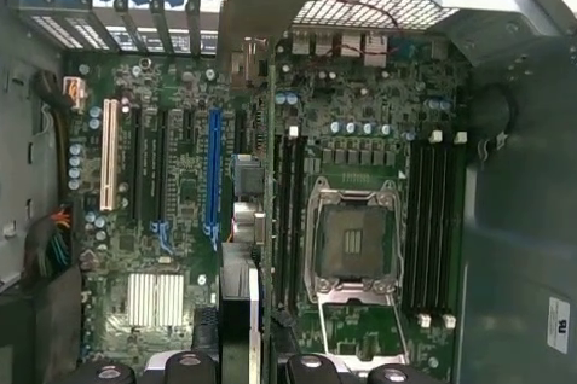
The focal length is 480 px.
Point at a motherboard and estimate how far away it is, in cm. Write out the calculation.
Location: (161, 304)
Edge pixels: (73, 195), (459, 208)
Span in pixels = √((459 − 73)² + (208 − 195)²) = 386 px
Physical span ≈ 31.2 cm
Depth = focal length × physical span ÷ span in pixels = 480 × 31.2 ÷ 386 = 38.8 cm
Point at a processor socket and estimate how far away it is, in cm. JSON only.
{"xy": [357, 238], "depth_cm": 38.5}
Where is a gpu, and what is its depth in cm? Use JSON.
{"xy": [240, 364], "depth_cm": 12.4}
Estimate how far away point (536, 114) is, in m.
0.305
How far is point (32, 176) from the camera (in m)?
0.325
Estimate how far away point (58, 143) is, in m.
0.370
